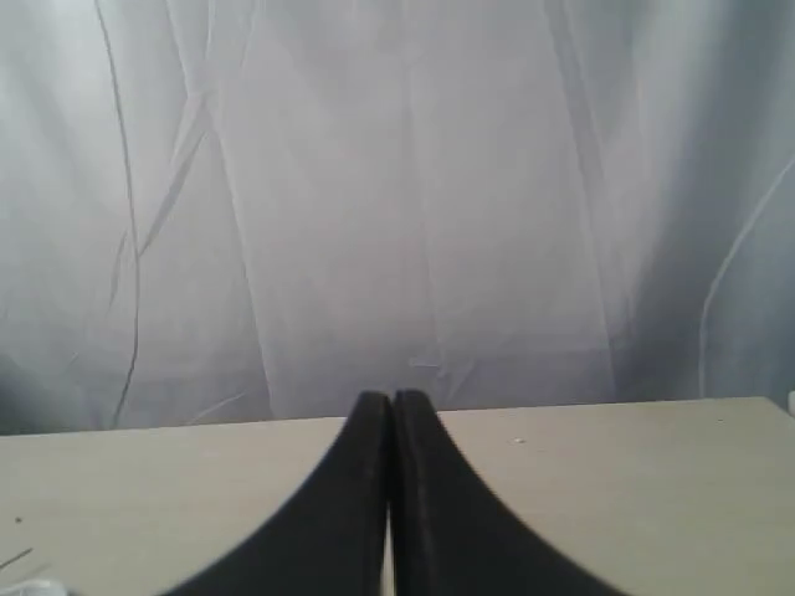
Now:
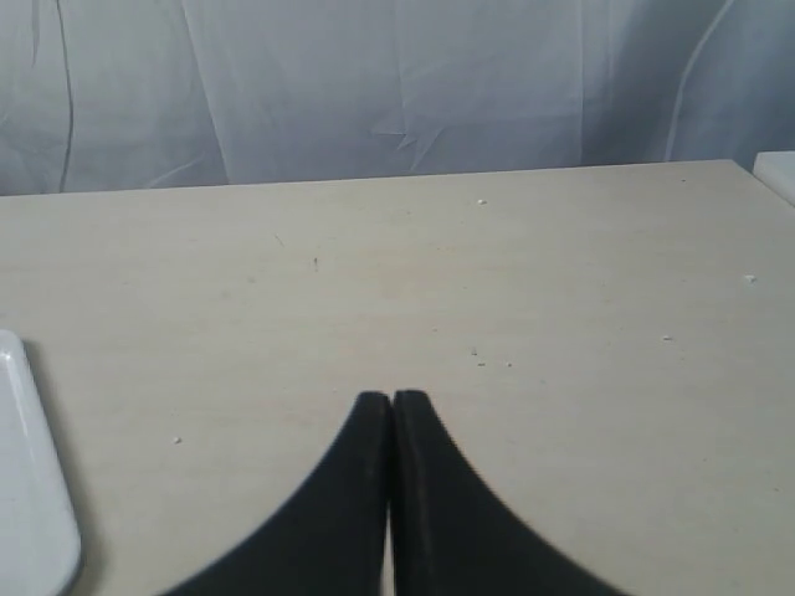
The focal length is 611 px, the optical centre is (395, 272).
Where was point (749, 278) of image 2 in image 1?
out of view
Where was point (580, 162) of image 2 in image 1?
[614, 397]
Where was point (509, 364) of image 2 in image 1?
out of view
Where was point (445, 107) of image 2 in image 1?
[477, 343]
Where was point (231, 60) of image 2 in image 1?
[283, 304]
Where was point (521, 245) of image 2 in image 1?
[560, 489]
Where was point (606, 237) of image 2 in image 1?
[647, 482]
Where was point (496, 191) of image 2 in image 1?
[531, 429]
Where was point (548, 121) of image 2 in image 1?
[577, 355]
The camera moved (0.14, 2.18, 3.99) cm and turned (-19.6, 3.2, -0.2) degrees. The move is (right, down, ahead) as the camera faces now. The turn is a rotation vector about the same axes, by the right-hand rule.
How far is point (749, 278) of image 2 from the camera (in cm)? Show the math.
Match in image 1: out of view, so can't triangulate
Estimated depth ≈ 48.1 cm
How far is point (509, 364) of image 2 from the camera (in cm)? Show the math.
Match in image 1: out of view, so can't triangulate
Estimated depth ≈ 40.8 cm
